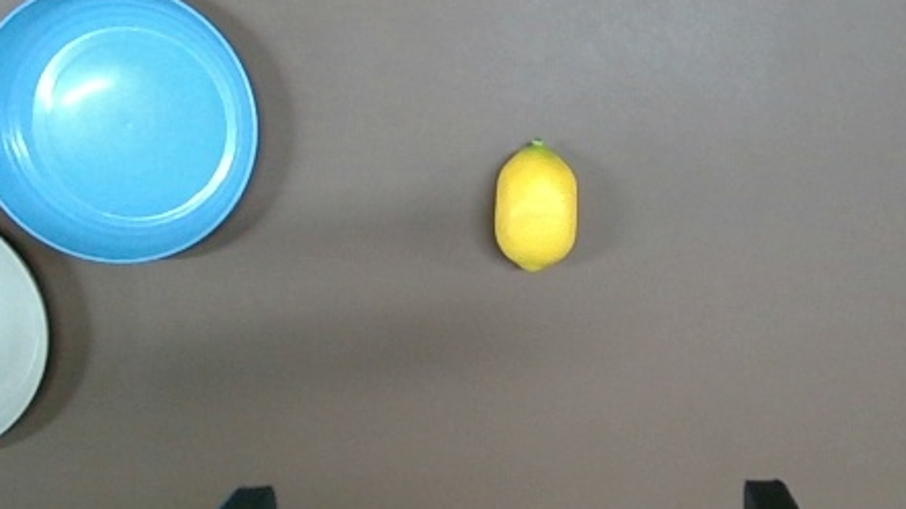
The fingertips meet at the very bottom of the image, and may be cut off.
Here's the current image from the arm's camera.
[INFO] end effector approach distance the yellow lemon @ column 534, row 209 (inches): 15.0
